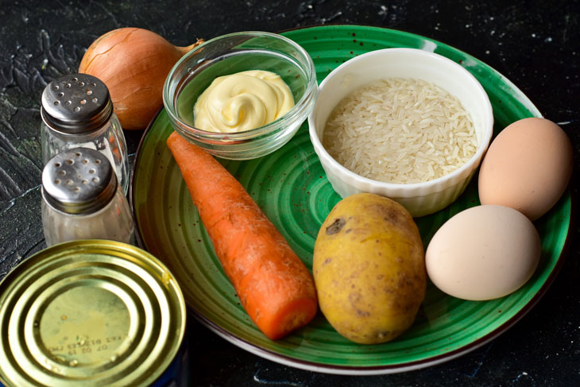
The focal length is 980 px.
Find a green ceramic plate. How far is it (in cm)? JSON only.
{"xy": [302, 222], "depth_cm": 59.2}
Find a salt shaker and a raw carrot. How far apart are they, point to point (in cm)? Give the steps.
Salt shaker: at (82, 121), depth ≈ 54.0 cm
Raw carrot: at (248, 245), depth ≈ 54.9 cm
Gap in the image plane ≈ 11.4 cm
Depth gap = 54.9 − 54.0 = 0.9 cm
Distance = √(gap in the image plane² + depth gap²) = √(11.4² + 0.9²) = 11.4 cm
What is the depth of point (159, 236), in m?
0.578
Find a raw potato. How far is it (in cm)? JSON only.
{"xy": [369, 268], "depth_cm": 50.5}
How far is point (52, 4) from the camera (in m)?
0.727
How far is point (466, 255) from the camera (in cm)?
50.7
